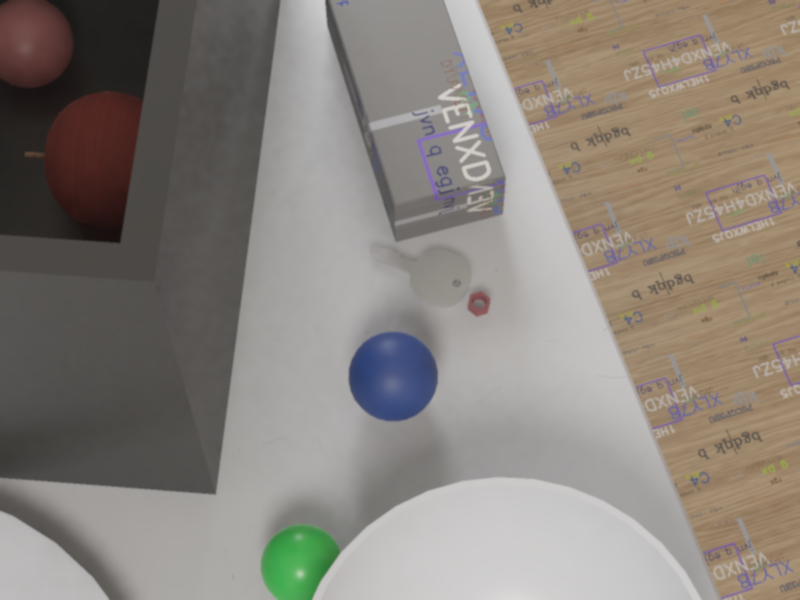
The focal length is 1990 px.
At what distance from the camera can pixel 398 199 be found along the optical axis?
2.934ft

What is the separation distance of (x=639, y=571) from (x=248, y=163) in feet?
0.845

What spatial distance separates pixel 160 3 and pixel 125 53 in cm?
25.0

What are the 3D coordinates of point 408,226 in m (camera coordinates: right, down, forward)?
(0.004, -0.034, 0.916)

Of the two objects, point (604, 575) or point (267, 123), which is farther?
point (267, 123)

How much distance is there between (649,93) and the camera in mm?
1842

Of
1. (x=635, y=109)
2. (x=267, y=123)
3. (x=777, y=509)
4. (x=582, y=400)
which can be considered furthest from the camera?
(x=635, y=109)

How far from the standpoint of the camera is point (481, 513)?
82.5cm

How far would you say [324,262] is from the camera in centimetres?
92.4

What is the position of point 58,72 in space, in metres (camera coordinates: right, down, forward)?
(-0.162, -0.108, 0.944)

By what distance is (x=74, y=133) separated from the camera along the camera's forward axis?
0.882 m

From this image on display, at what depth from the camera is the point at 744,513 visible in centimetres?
167.0

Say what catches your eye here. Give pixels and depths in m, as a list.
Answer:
- ball (297, 561): 0.827 m
- box (417, 113): 0.913 m

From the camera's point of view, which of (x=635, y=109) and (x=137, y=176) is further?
(x=635, y=109)

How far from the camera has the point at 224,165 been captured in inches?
32.58

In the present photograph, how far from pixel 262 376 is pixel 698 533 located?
0.840 metres

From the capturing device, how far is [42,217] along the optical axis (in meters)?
0.932

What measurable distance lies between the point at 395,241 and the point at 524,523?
164mm
